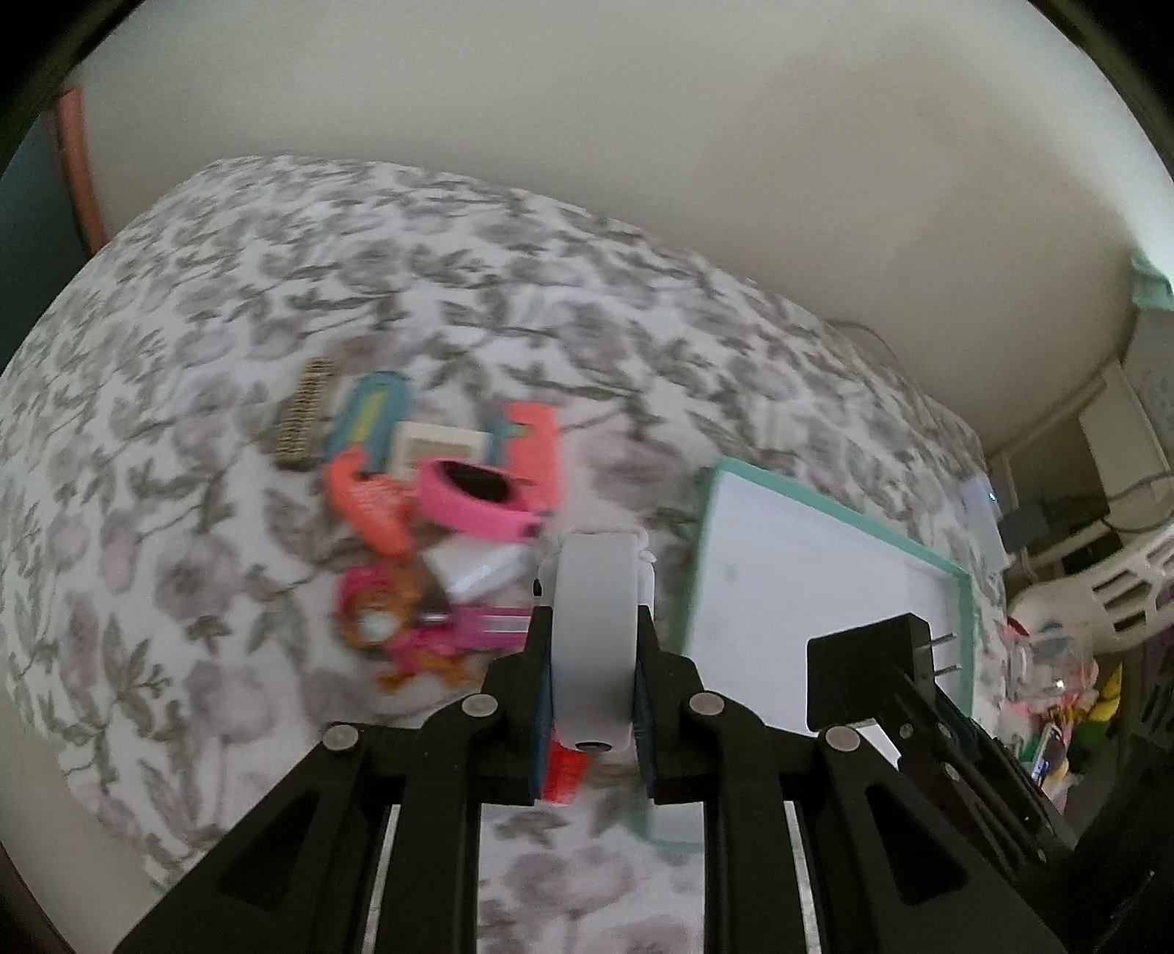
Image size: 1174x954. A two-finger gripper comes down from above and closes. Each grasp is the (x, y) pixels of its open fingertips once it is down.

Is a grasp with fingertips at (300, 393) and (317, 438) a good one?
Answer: No

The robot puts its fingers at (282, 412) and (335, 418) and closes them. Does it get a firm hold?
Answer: Yes

